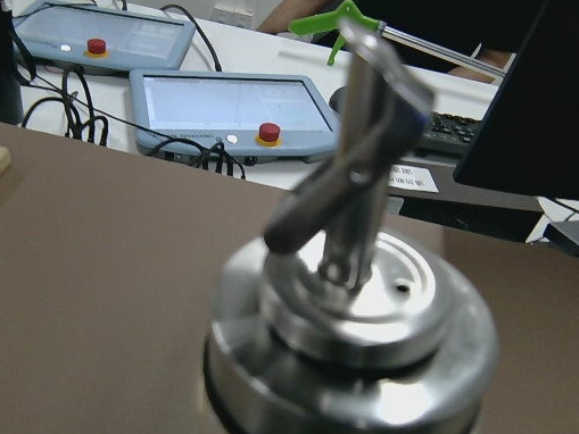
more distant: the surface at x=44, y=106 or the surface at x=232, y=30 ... The surface at x=232, y=30
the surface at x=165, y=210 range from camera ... 452 mm
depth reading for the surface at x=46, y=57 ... 808 mm
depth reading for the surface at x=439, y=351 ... 169 mm
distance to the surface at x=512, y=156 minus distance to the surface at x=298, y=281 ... 343 mm
